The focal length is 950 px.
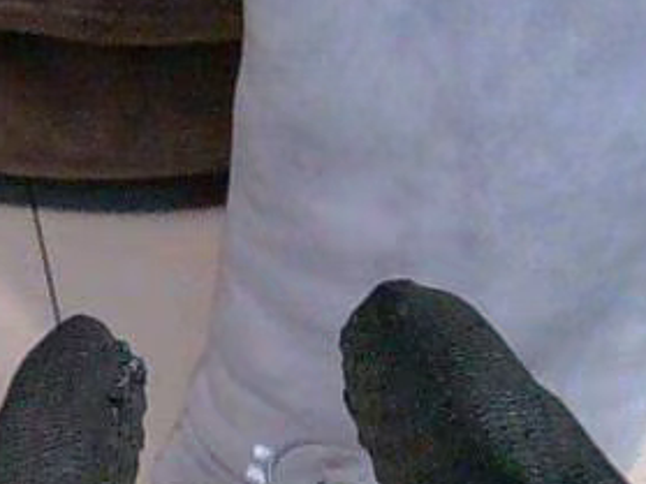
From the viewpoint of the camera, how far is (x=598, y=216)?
15.99 inches

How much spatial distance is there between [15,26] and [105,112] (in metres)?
0.094

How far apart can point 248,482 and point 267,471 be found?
15 millimetres

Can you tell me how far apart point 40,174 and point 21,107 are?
0.238ft

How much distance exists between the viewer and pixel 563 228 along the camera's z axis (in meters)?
0.406

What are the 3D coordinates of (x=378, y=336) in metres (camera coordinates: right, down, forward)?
(0.005, 0.009, 0.094)

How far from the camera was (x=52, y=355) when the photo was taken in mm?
89

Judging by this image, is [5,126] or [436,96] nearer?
[436,96]

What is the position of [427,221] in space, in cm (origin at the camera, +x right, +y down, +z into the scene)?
(4.1, -0.8, 39.8)

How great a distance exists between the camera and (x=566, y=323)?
1.437 feet

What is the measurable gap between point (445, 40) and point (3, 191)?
38.4 cm

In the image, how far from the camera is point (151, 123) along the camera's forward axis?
57.1 cm

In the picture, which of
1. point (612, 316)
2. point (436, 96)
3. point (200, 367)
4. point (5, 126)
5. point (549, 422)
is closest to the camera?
point (549, 422)

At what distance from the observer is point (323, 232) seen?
16.13 inches

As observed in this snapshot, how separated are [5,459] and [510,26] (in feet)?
1.058

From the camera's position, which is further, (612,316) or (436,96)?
(612,316)

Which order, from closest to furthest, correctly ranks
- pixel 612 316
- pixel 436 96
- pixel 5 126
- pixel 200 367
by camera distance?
pixel 436 96 < pixel 612 316 < pixel 200 367 < pixel 5 126

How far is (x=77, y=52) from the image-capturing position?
1.676 feet

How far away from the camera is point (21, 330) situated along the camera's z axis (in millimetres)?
590

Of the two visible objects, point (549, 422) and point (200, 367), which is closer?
point (549, 422)

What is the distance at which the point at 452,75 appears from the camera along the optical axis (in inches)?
14.61

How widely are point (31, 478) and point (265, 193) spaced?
350 mm

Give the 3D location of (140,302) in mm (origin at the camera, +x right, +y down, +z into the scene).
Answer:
(-121, 40, 617)
